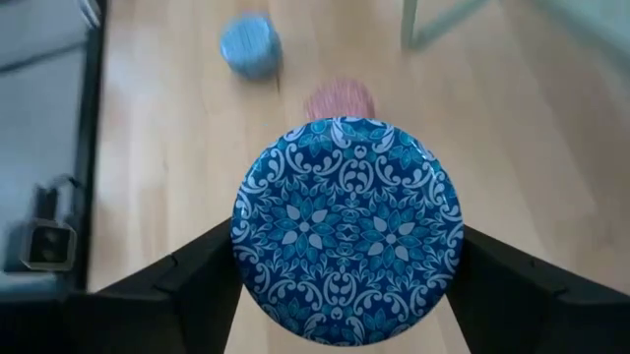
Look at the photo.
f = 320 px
Am I right that the point at (64, 141) is closer to the camera than the dark blue patterned round tin at (346, 231), or not? Yes or no?
=> no
Camera distance of the point at (585, 286)? A rough figure will do.
=> Around 62 millimeters.
From the camera's point of view, is the point at (522, 193) more than 340 millimeters away? Yes or no?
=> no
Which is farther out, the point at (497, 60) or the point at (305, 262)?
=> The point at (497, 60) is further away.
Less than 49 millimeters between the lens and the point at (339, 131)? Yes or no?
=> no
If I'm looking through this camera, how far away is the point at (372, 124)? A rough figure will do.
=> The camera is 79 millimeters from the point at (372, 124).
Please compute the straight-line distance between the dark blue patterned round tin at (346, 231) and the point at (305, 262). A rough figure will do.
=> I get 13 millimeters.
